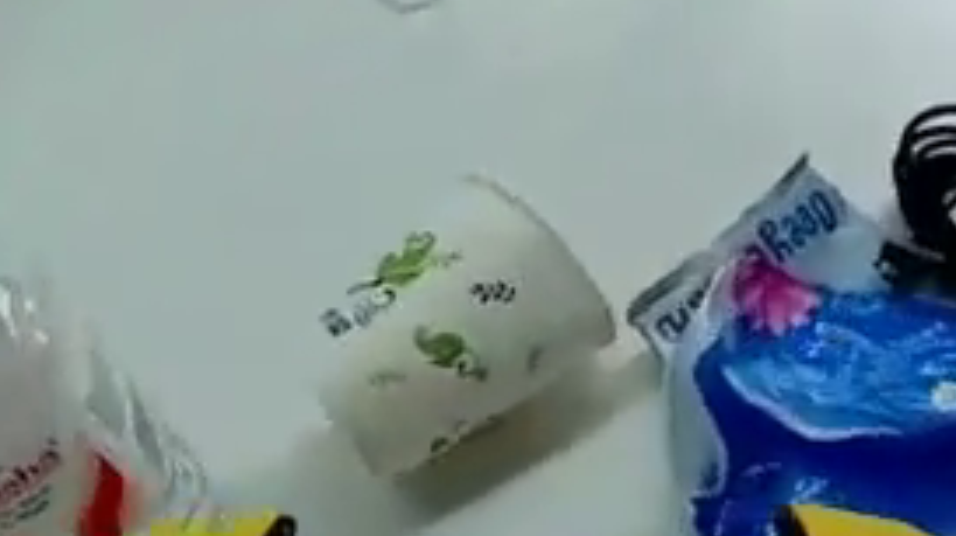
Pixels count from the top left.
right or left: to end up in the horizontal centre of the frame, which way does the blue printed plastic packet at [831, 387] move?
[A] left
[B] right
[A]
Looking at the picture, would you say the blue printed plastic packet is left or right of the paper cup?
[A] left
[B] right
[B]
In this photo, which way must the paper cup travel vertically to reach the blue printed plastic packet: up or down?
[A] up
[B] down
[B]
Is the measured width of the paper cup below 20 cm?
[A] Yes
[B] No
[A]
